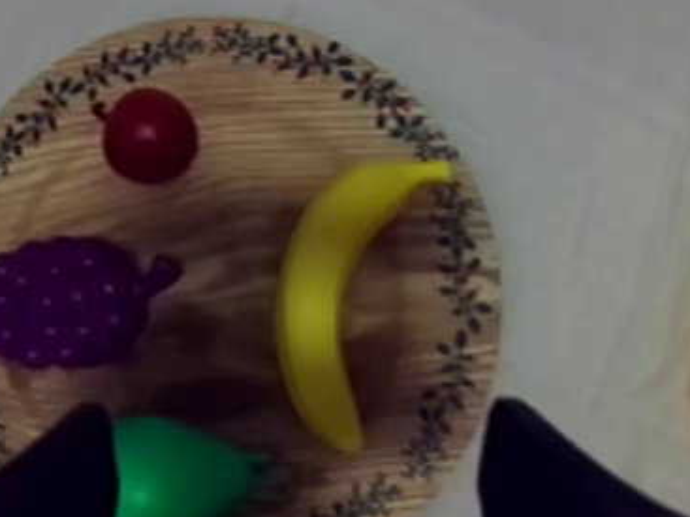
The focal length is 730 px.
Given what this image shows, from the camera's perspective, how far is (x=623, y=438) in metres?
0.36

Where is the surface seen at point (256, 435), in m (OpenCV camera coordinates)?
(-0.044, 0.087, 0.352)

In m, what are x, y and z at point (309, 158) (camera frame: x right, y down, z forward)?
(-0.018, -0.051, 0.373)

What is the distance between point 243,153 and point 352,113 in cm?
5.9

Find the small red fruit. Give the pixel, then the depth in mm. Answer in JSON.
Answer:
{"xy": [149, 134], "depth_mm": 333}

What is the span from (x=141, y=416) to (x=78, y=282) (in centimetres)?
6.7

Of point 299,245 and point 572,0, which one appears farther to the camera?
point 572,0

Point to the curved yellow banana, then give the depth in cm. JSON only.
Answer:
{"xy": [324, 303], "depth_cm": 32.8}

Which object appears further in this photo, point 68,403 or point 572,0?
point 572,0

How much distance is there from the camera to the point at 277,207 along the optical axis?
36.9cm

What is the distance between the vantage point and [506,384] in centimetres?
36.3

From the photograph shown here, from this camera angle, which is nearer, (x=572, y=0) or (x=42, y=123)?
(x=42, y=123)

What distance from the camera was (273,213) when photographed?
368mm

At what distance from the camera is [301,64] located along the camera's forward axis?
372 mm

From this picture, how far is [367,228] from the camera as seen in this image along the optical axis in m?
0.34

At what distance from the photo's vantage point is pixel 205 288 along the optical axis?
1.189ft

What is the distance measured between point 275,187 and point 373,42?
0.10m

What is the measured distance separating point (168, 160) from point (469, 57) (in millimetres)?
171

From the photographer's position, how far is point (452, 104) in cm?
38.4
